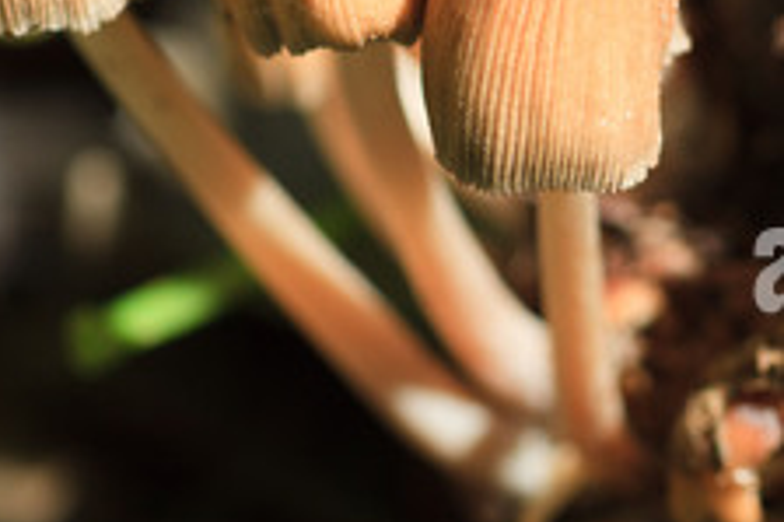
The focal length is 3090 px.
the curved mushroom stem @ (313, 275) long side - 1.9 in
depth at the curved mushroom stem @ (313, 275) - 9.3 in
